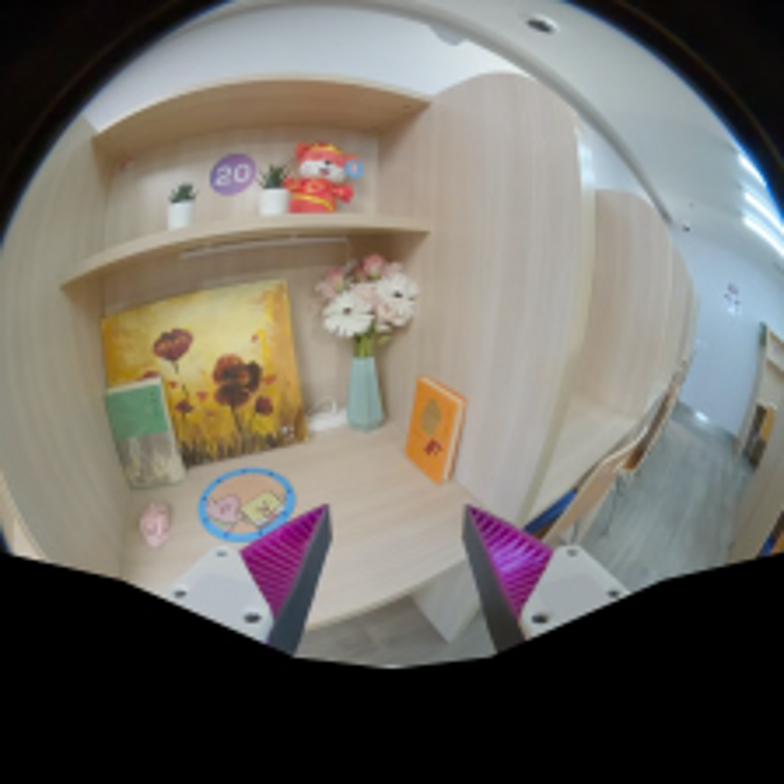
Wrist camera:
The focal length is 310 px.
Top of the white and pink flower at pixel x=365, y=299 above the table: 0.414 m
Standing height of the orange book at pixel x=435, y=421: 0.190 m
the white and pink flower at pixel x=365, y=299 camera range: 0.634 m
